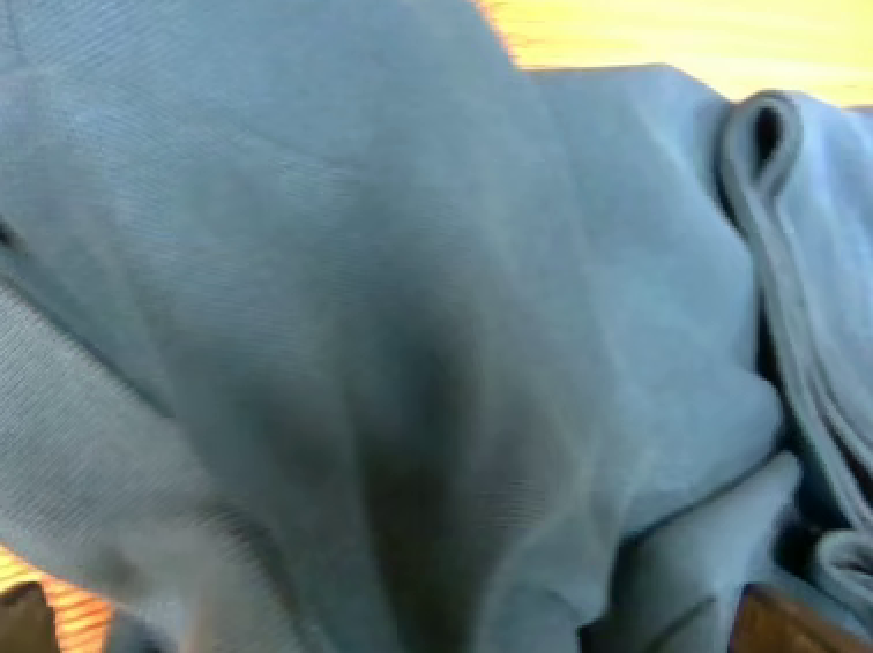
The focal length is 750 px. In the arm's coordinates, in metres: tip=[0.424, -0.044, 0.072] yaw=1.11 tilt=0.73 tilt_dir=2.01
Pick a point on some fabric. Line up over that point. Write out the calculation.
Fabric: pixel (426, 354)
Going straight down, the gripper lands at: (287, 569)
Offset right in the picture ≈ 0.026 m
Offset up in the picture ≈ 0.038 m
Picture right, in the arm's axes = (cos(yaw), sin(yaw)) = (cos(1.11), sin(1.11)) = (0.445, 0.896)
Picture up, in the arm's axes = (-sin(yaw), cos(yaw)) = (-0.896, 0.445)
Move = offset right × picture right + offset up × picture up = 0.026 × (0.445, 0.896) + 0.038 × (-0.896, 0.445) = (-0.022, 0.040) m
Target = tip + move = (0.424, -0.044) + (-0.022, 0.040) = (0.402, -0.004) m
Length of the move = √((-0.022)² + 0.040²) = 0.046 m
Lined up to begin with (within 0.02 m)? 0.046 ≥ 0.02, so no
